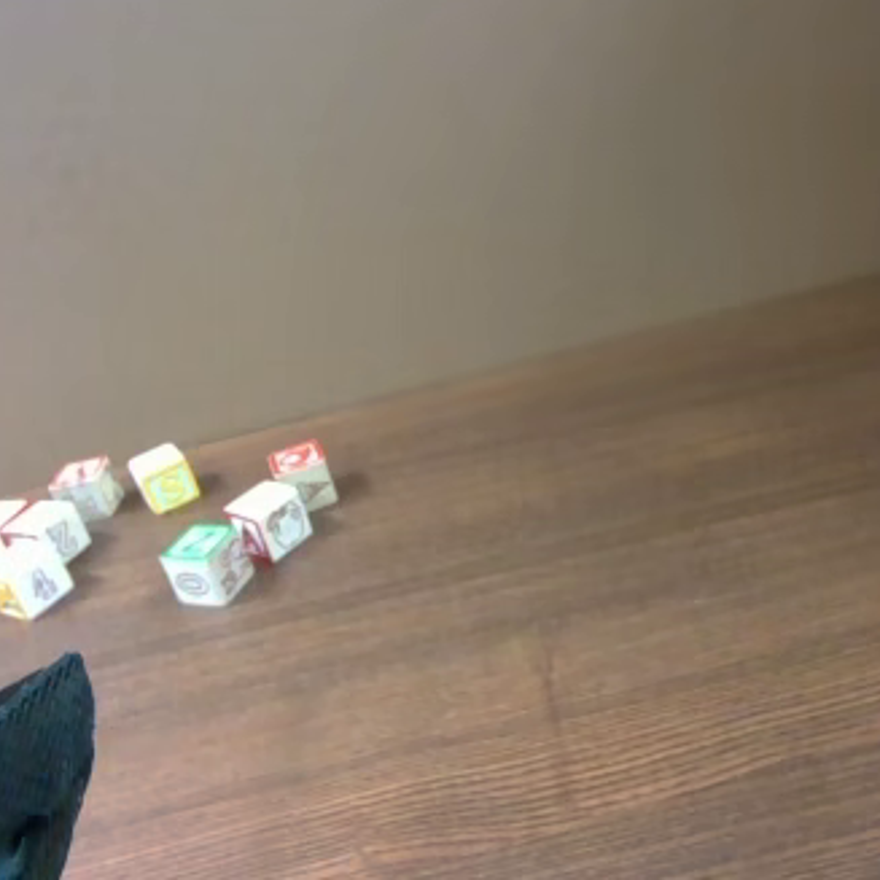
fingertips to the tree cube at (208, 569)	37.1 centimetres
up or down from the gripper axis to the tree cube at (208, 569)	down
